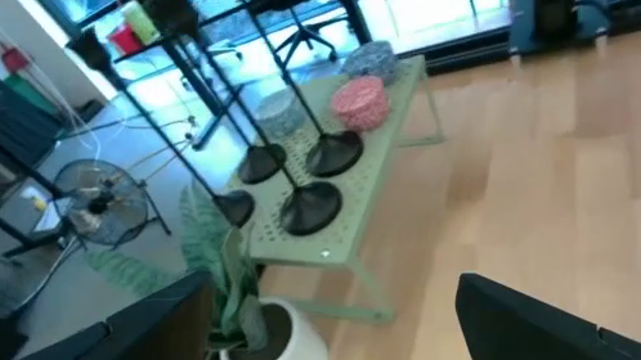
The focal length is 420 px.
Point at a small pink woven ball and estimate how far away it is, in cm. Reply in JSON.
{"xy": [361, 98], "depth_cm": 45.4}
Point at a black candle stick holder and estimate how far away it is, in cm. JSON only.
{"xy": [234, 202], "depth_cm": 48.1}
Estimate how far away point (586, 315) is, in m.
0.373
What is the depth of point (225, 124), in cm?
311.9
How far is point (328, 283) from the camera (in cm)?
53.8
